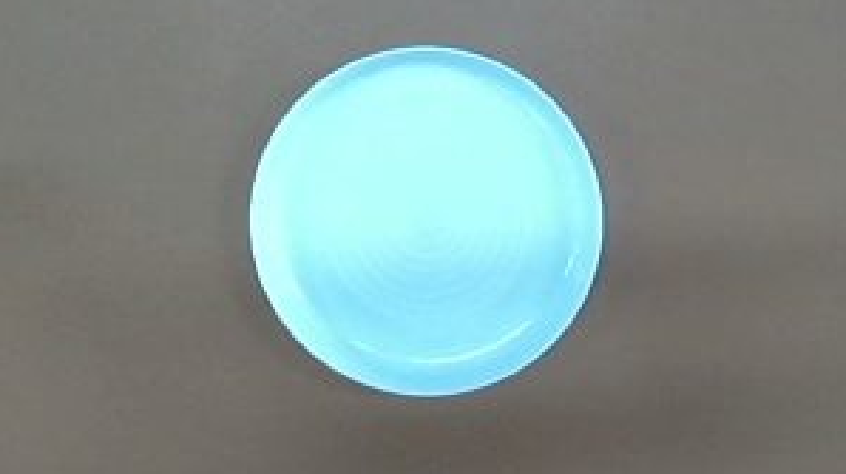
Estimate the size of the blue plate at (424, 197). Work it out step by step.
Real span ≈ 18.5 cm
Opposite edges: (269, 300), (582, 143)
Span in the image = √((582 - 269)² + (300 - 143)²) = 350 px
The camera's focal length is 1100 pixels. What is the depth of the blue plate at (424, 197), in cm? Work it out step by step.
Depth = focal length · real span / span in the image = 1100 · 18.5 / 350 = 58.1 cm
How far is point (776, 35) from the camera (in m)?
0.57
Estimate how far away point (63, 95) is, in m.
0.58
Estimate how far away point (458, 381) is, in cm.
59.7
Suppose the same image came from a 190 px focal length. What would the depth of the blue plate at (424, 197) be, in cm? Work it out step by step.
Depth = focal length · real span / span in the image = 190 · 18.5 / 350 = 10.0 cm
